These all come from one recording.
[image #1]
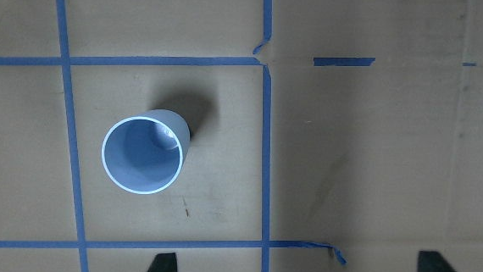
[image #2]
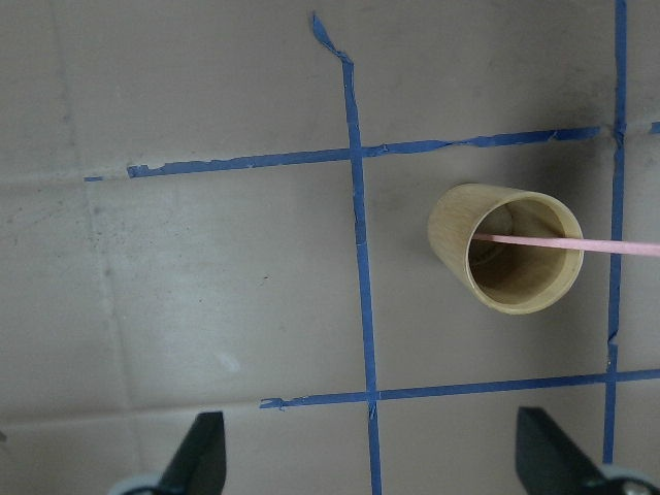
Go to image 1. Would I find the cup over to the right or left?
left
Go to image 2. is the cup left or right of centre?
right
